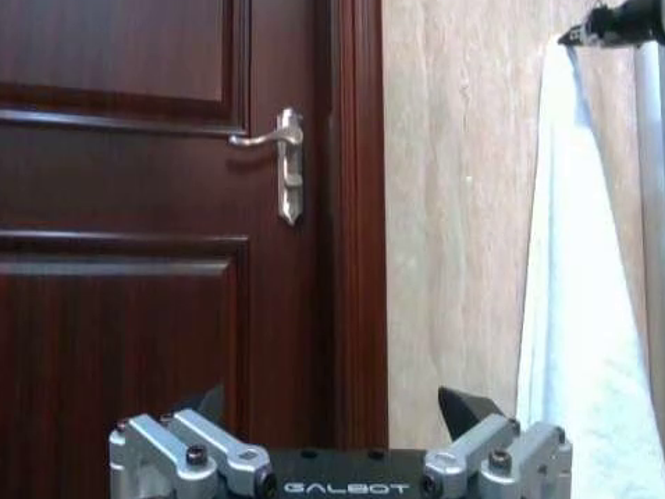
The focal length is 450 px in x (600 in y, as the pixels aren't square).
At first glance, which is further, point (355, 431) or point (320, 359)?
point (320, 359)

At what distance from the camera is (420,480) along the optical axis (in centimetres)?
12.4

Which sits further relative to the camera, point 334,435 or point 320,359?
point 320,359

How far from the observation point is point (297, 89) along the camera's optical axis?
75.0 cm

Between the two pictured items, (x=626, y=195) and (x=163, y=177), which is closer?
(x=163, y=177)

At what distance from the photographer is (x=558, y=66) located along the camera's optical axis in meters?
0.773

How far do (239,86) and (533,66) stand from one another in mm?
495

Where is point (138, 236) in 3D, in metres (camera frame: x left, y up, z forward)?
(0.293, 0.015, 0.665)

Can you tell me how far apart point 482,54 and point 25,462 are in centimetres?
83.2

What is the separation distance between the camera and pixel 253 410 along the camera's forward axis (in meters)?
0.697

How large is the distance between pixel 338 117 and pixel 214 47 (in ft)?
0.755

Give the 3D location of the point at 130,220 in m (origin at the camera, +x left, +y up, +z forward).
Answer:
(0.305, 0.034, 0.663)

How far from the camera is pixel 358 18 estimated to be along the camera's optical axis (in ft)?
2.196

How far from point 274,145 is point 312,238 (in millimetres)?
130

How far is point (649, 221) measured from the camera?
2.656 feet

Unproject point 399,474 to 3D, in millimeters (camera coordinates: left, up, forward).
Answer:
(-19, -47, 127)

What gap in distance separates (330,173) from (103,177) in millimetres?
343

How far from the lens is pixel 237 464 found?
124mm

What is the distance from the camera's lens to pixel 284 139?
72.7 cm

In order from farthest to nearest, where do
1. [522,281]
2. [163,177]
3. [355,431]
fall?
[522,281] > [163,177] > [355,431]

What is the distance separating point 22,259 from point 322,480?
2.172ft

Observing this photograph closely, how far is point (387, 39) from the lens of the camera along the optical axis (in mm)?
698

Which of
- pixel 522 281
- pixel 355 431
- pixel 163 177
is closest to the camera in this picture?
pixel 355 431
